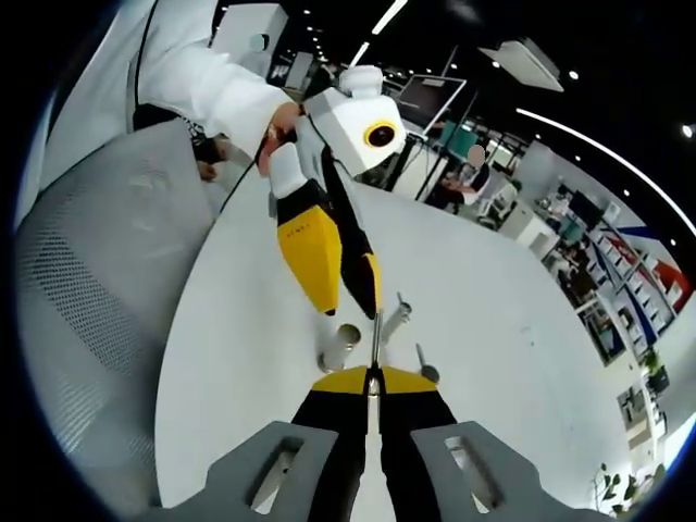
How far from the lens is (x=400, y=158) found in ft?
2.81

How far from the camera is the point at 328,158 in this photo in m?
0.18

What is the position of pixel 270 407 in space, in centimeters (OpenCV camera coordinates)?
(-7.9, 12.1, 16.0)

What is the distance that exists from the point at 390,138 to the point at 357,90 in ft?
0.16

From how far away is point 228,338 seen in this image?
0.19m

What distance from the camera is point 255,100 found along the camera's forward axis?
0.538ft

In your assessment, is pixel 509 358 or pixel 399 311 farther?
pixel 509 358

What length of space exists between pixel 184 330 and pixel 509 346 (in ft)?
1.56

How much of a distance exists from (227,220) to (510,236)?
11.706 ft

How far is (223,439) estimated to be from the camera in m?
0.12

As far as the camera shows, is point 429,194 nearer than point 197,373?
No

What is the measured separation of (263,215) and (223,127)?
0.18 m

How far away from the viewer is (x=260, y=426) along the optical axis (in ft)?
0.47

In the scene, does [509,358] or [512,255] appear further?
[512,255]

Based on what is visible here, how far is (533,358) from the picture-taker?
33.5cm

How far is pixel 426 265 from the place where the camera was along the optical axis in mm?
416

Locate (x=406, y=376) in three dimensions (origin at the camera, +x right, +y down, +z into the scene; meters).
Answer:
(0.020, 0.051, 0.097)

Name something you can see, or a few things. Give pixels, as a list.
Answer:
- cotter pin (375, 336)
